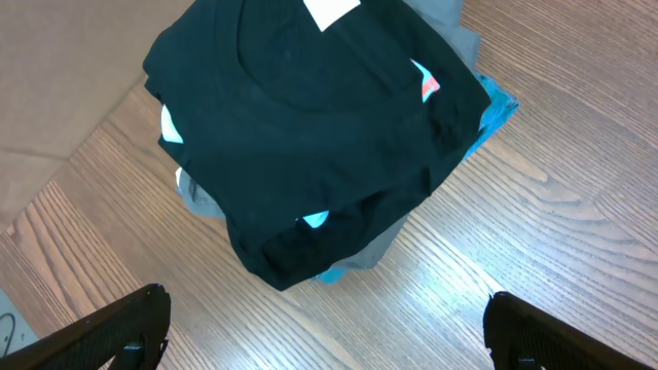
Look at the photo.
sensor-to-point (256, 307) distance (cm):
38.1
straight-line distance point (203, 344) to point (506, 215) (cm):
36.9
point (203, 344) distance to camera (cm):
38.4
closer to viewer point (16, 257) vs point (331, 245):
point (331, 245)
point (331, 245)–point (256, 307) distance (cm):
15.1
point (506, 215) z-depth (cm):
35.5
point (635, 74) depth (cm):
35.7
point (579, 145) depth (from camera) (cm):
35.5
